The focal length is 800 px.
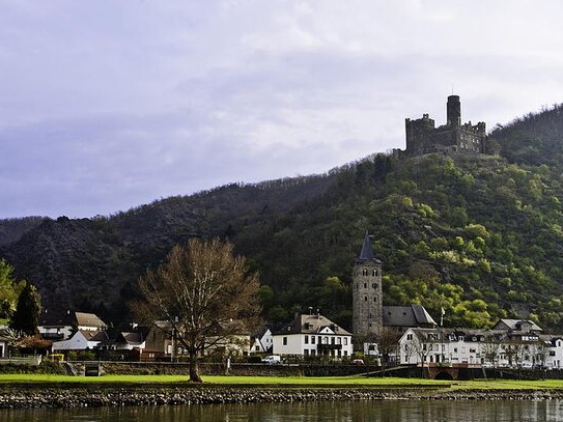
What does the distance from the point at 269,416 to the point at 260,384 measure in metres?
17.2

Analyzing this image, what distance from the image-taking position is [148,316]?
6569 cm

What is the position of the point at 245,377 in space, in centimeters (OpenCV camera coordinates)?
(-328, 1514, 7236)

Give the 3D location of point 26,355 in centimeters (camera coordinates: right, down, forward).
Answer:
(-2449, 1386, 7729)

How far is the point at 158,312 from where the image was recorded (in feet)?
229

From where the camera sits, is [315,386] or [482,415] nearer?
[482,415]

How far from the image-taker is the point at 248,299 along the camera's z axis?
6944 cm

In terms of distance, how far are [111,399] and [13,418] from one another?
11.1 meters

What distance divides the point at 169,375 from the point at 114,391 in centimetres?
1639

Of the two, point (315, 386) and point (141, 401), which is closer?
point (141, 401)

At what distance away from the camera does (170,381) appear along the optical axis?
2474 inches

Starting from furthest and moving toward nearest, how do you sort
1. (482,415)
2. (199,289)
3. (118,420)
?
1. (199,289)
2. (482,415)
3. (118,420)

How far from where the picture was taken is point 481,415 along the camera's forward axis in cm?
5193

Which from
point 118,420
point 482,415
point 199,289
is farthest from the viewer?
point 199,289

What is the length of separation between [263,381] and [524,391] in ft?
85.9

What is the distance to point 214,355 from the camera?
255 feet

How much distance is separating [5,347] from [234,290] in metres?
25.7

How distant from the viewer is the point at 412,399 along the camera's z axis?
67.4 meters

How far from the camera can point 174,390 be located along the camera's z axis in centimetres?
5677

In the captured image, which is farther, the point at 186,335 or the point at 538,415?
the point at 186,335

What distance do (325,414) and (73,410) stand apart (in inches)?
605

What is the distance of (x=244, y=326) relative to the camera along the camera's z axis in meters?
66.9

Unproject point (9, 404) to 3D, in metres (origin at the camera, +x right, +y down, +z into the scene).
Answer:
(-16.60, 11.86, 49.17)
